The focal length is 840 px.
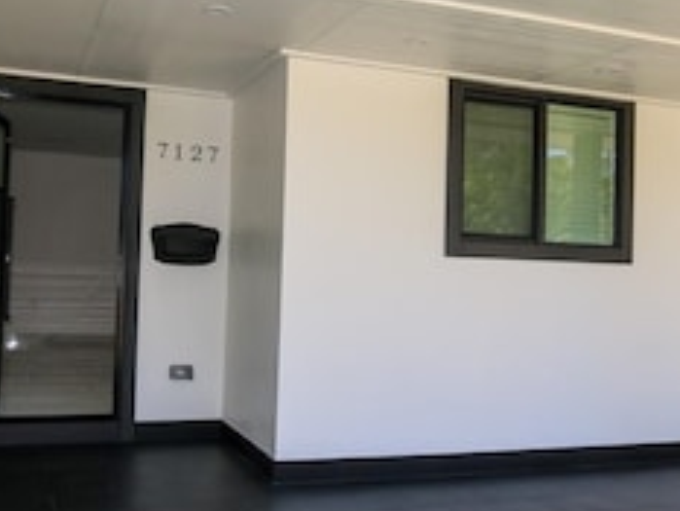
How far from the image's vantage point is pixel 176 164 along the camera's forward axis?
574cm

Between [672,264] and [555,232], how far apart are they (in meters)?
0.90

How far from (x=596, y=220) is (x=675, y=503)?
187cm

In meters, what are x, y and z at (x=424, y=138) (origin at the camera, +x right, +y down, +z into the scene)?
(0.51, -0.70, 5.05)

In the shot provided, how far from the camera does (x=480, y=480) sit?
196 inches

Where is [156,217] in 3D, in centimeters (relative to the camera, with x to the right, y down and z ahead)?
(-125, -25, 569)

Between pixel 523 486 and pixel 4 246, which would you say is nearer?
pixel 523 486

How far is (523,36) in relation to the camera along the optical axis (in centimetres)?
418

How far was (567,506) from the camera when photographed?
174 inches

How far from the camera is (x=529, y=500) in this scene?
4521 mm

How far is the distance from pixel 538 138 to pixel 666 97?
36.0 inches

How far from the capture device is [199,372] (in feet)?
18.9

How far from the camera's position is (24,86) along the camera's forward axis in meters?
5.35

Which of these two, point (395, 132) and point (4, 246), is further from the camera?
point (4, 246)

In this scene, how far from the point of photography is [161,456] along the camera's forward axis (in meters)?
5.23

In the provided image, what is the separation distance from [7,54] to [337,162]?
204cm

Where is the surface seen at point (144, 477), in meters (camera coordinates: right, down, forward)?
(-1.10, 1.26, 4.70)

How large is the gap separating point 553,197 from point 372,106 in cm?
138

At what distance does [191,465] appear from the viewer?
503 centimetres

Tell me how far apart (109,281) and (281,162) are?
25.3 feet
